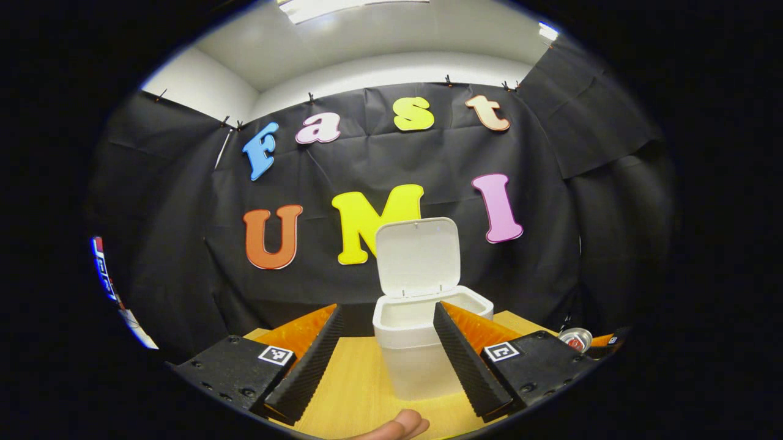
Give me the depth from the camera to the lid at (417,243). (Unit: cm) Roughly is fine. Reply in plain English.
41 cm, roughly.
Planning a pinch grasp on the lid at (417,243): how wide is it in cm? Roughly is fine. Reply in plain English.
Around 18 cm, I'd say.
